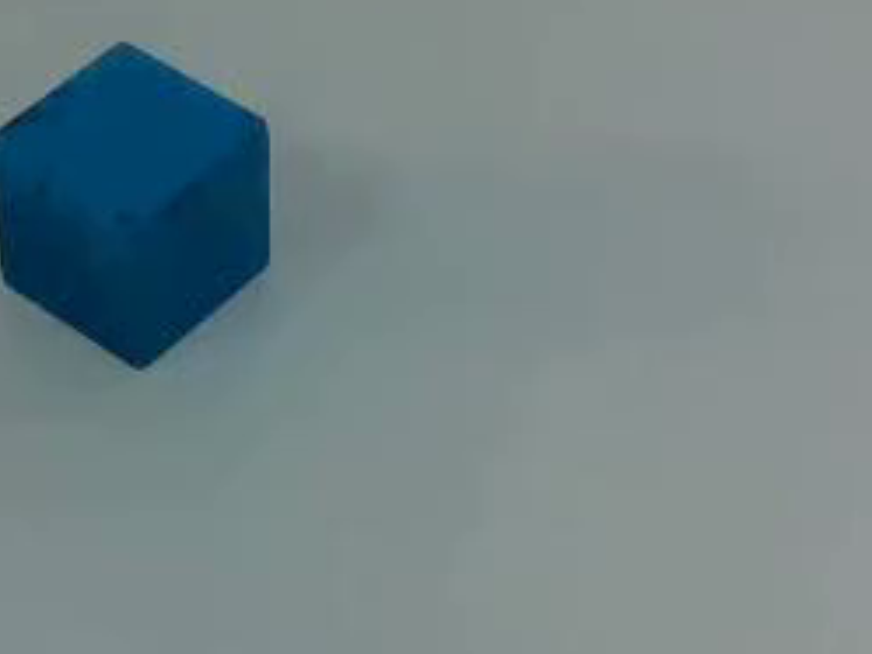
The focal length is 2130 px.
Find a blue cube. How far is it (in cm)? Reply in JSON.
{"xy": [131, 176], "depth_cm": 49.9}
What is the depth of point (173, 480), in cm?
50.3
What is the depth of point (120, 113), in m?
0.514
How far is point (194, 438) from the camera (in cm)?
51.1
